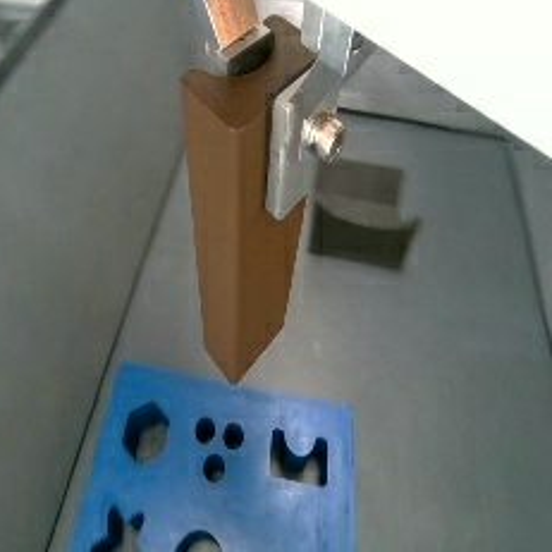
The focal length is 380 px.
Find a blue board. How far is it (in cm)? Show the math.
Pixel: (180, 462)
Endpoints: (96, 458), (352, 458)
Apparent span = 352 - 96 = 256 px
Physical span ≈ 22.7 cm
Distance from the camera = focal length × physical span / apparent span = 380 × 22.7 / 256 = 33.7 cm
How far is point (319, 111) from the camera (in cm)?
11.4
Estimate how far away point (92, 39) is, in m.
0.486
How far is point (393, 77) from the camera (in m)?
0.591
